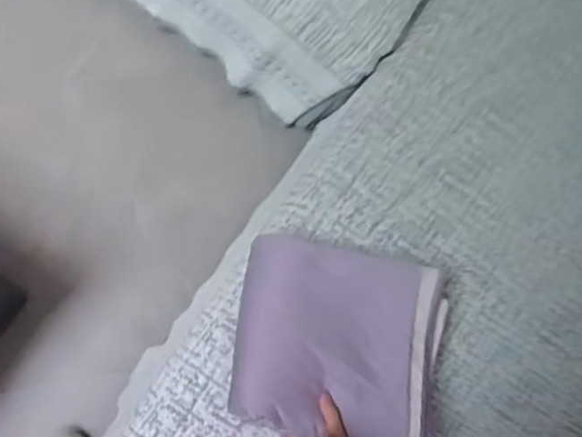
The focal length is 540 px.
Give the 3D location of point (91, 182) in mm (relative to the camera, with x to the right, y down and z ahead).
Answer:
(-476, -88, 1237)

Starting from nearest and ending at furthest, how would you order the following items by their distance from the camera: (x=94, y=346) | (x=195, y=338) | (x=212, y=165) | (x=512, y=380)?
(x=195, y=338), (x=512, y=380), (x=94, y=346), (x=212, y=165)

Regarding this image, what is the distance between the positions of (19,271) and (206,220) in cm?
45.1

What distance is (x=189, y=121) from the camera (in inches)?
52.89

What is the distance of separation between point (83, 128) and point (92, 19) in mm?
270

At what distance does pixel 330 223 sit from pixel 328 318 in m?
0.21

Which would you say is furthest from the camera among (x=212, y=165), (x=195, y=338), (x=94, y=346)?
(x=212, y=165)

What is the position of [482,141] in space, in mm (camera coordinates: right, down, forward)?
(324, -131, 1019)

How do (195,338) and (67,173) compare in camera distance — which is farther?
(67,173)

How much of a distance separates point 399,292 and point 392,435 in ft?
0.65

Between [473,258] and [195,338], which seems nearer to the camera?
[195,338]

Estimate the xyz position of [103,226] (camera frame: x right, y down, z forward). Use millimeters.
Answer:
(-438, 18, 1214)

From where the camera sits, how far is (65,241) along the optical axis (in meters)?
1.18

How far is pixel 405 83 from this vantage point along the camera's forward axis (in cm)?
102.1

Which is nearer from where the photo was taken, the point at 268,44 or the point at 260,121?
the point at 268,44

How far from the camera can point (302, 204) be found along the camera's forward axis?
0.93 metres

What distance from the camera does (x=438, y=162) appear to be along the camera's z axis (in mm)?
995

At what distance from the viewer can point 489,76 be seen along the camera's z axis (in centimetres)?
104.5

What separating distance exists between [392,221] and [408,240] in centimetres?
4.2

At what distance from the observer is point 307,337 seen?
2.414ft

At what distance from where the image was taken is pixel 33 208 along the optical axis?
3.909 feet

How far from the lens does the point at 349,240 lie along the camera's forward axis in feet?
3.03

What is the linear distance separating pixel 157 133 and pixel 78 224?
0.975 feet
